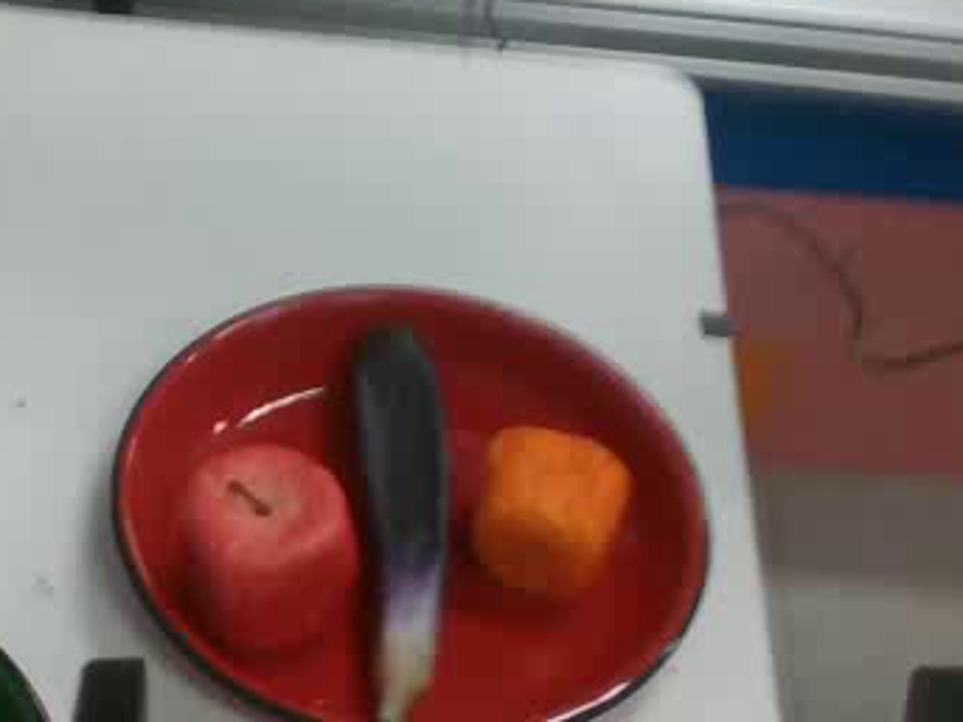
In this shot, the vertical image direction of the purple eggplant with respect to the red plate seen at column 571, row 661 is up.
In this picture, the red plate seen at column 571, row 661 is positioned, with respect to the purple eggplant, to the right.
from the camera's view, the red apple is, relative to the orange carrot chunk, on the left.
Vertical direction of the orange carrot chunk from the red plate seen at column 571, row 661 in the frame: up
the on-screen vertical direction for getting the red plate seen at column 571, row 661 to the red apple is up
